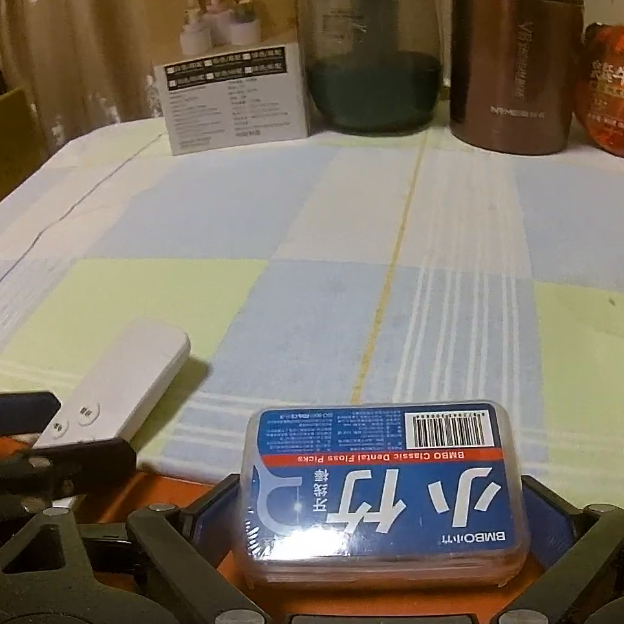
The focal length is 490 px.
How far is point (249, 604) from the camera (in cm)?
6.1
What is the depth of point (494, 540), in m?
0.110
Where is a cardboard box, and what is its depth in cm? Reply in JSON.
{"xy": [225, 19], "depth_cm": 30.8}
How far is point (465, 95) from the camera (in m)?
0.358
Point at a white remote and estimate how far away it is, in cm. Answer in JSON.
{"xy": [118, 393], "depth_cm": 17.7}
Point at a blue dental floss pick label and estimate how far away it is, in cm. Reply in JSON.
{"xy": [344, 480], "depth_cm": 12.1}
